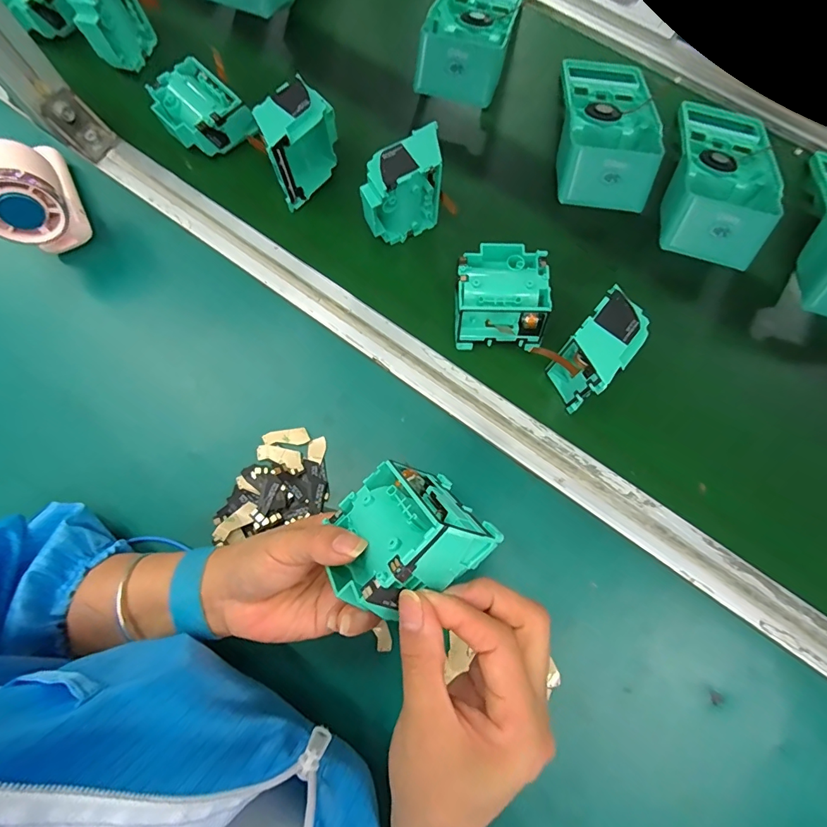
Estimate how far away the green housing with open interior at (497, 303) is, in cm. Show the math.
Opposite edges: (522, 244), (522, 348)
True size: about 8.9 cm
Size in pixels = 348 - 244 = 104 px
Focal length: about 440 px
Depth = focal length * true size / size in pixels = 440 * 8.9 / 104 = 37.7 cm
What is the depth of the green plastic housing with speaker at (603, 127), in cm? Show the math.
Opposite edges: (612, 63), (612, 210)
True size: about 14.1 cm
Size in pixels = 210 - 63 = 147 px
Depth = focal length * true size / size in pixels = 440 * 14.1 / 147 = 42.2 cm
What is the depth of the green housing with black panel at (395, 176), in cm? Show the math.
Opposite edges: (434, 122), (387, 243)
True size: about 11.5 cm
Size in pixels = sqrt((434 - 387)^2 + (243 - 122)^2) = 130 px
Depth = focal length * true size / size in pixels = 440 * 11.5 / 130 = 38.9 cm
